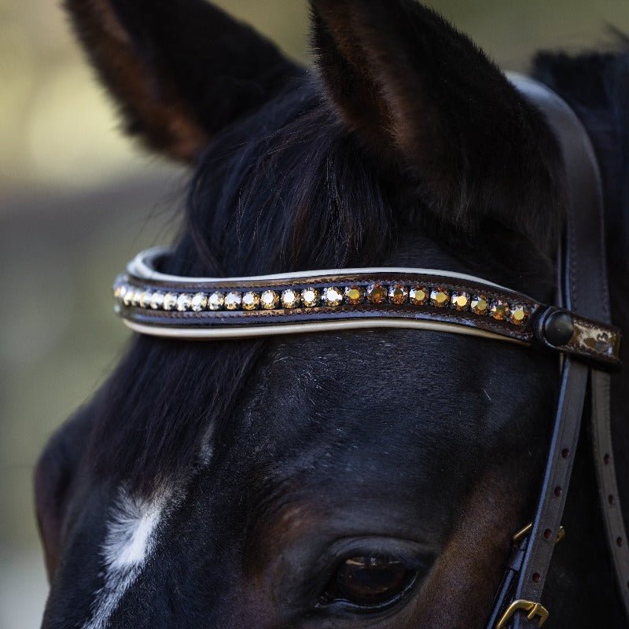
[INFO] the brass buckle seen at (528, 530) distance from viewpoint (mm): 566
